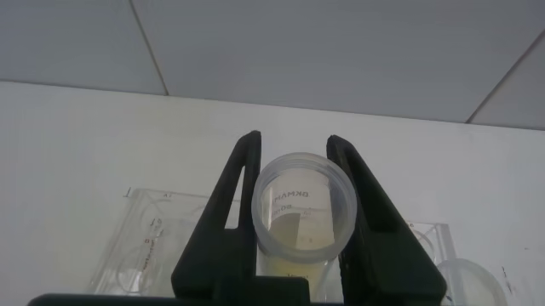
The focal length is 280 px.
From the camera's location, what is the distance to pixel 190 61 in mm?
336

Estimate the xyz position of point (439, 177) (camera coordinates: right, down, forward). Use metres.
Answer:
(0.188, 0.024, 0.305)

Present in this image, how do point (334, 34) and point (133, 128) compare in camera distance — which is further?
point (133, 128)

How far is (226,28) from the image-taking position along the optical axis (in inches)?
11.61

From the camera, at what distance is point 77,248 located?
261mm

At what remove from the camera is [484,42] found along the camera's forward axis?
26.6cm

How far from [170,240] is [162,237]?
0.011 m

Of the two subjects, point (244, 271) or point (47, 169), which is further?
point (47, 169)

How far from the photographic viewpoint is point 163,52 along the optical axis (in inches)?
13.02

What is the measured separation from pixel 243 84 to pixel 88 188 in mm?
215

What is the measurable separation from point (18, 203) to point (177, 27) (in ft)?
0.830

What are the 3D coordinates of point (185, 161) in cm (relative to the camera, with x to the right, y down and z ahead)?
(-9.9, 0.7, 32.0)

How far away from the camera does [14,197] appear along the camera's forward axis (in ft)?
0.963

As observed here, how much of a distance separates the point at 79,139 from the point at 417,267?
39.0cm

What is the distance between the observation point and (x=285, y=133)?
0.345 meters

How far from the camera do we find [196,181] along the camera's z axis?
0.304 meters

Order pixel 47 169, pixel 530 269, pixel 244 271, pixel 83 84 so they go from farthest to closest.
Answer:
pixel 83 84, pixel 47 169, pixel 530 269, pixel 244 271

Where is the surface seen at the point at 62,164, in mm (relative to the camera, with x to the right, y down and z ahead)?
(-242, 10, 319)

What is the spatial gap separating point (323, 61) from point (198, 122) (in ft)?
0.560

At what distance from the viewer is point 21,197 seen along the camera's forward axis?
293 millimetres

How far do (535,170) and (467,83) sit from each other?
0.126 meters

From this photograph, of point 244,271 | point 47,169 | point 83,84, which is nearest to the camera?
point 244,271
